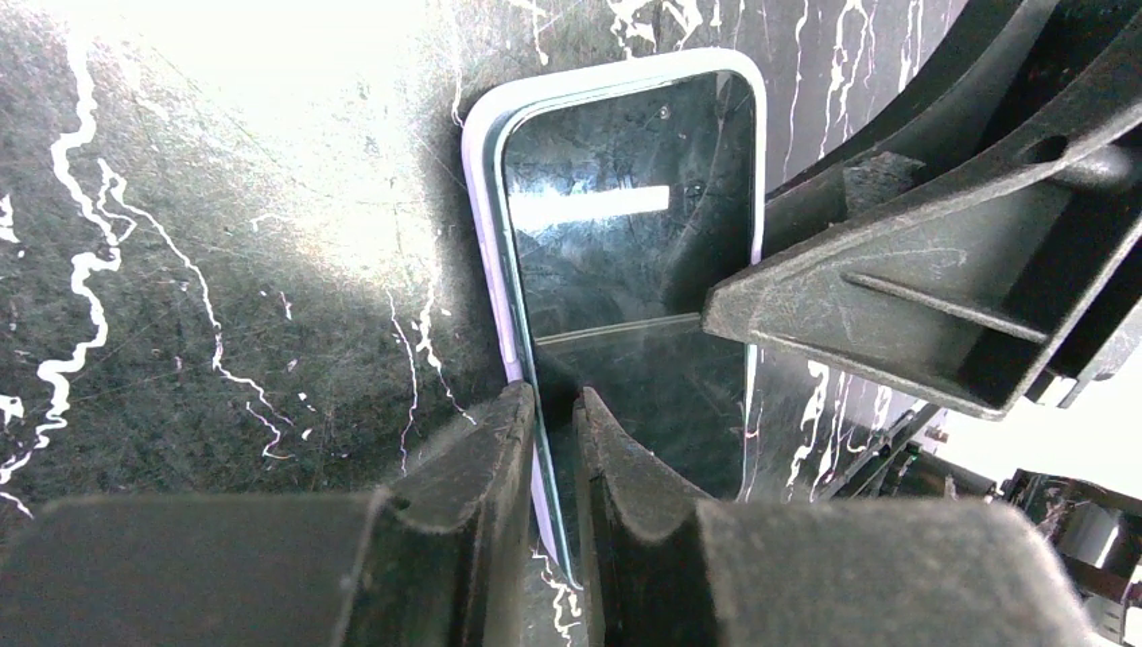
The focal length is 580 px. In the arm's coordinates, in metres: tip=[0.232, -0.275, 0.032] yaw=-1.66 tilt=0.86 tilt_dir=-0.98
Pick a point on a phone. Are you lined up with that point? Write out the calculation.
Phone: pixel (612, 148)
Going straight down, the gripper lands at: (544, 394)
Error right in the image ≈ 0.016 m
Error up in the image ≈ 0.062 m
Image right, in the arm's axes = (cos(yaw), sin(yaw)) = (cos(-1.66), sin(-1.66)) = (-0.089, -0.996)
Image up, in the arm's axes = (-sin(yaw), cos(yaw)) = (0.996, -0.089)
Move = error right × image right + error up × image up = 0.016 × (-0.089, -0.996) + 0.062 × (0.996, -0.089) = (0.060, -0.021) m
New position = tip + move = (0.232, -0.275) + (0.060, -0.021) = (0.292, -0.296) m
Length of the move = √(0.060² + (-0.021)²) = 0.064 m
Lined up (within 0.02 m)? 0.064 ≥ 0.02, so no
